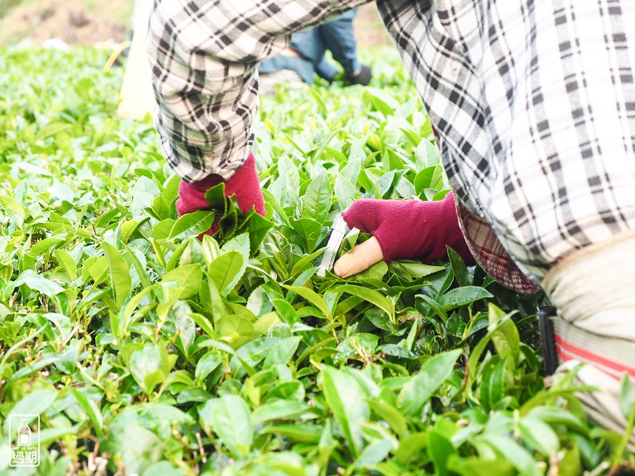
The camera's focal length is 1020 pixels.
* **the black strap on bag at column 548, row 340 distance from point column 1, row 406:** 53.5 centimeters
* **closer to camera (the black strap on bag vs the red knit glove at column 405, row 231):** The black strap on bag
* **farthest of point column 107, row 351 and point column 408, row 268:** Point column 408, row 268
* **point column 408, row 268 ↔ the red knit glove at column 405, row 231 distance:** 4.6 centimeters
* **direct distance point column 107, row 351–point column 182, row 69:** 30.9 centimeters
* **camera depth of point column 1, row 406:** 98.0 centimeters
